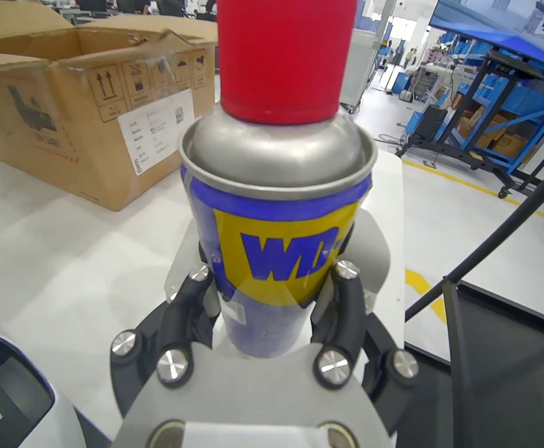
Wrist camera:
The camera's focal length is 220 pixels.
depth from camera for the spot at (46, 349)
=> ~5.9 inches
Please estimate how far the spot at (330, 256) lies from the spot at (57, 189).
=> ~14.4 inches
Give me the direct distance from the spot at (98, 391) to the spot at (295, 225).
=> ~7.7 inches
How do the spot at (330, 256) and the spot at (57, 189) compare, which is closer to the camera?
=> the spot at (330, 256)
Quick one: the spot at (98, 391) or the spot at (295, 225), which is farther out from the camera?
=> the spot at (98, 391)
